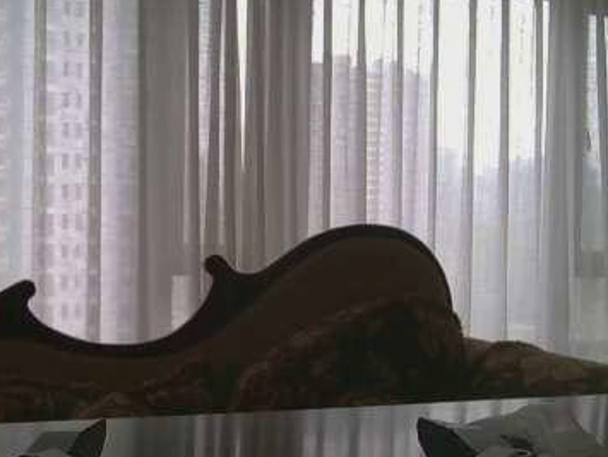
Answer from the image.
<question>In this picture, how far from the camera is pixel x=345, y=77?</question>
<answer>The estimated depth of pixel x=345, y=77 from the camera is 2863 millimeters.</answer>
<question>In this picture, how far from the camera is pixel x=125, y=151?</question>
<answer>The estimated depth of pixel x=125, y=151 from the camera is 2488 millimeters.</answer>
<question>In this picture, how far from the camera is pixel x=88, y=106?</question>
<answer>The estimated depth of pixel x=88, y=106 from the camera is 2441 millimeters.</answer>
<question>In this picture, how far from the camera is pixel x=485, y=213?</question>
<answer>The estimated depth of pixel x=485, y=213 from the camera is 3088 millimeters.</answer>
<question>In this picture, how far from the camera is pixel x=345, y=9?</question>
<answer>The estimated depth of pixel x=345, y=9 from the camera is 2876 millimeters.</answer>
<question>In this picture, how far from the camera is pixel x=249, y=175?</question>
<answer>The estimated depth of pixel x=249, y=175 from the camera is 2679 millimeters.</answer>
